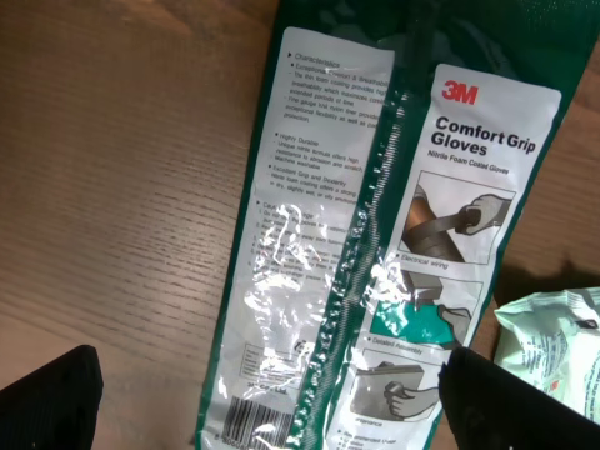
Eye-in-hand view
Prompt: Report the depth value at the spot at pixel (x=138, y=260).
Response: It's 8.4 in away.

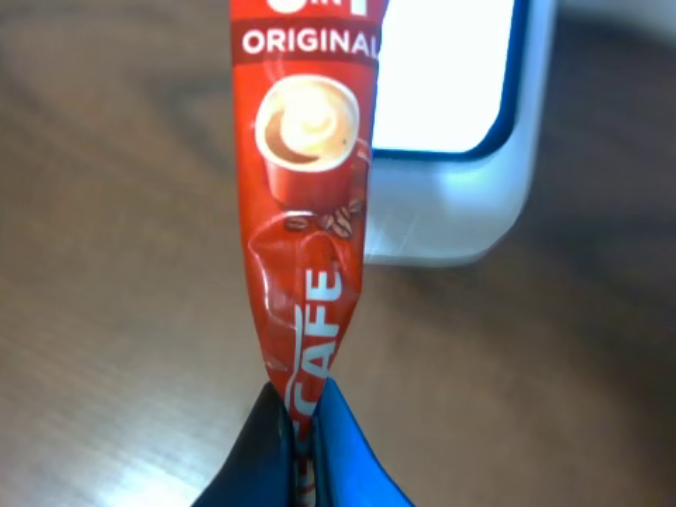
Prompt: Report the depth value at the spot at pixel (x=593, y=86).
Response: It's 8.7 in away.

